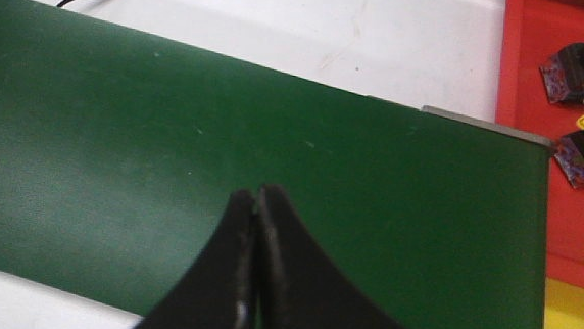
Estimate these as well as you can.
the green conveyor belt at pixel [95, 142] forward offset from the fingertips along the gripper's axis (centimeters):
15.4
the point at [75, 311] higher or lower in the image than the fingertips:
lower
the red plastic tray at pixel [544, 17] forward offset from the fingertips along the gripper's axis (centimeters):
30.7
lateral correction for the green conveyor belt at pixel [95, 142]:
left
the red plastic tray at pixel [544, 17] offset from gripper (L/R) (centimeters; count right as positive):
+23.7
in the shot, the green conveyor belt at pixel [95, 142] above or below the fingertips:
above
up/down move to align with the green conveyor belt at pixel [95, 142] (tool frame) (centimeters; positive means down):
+5.3
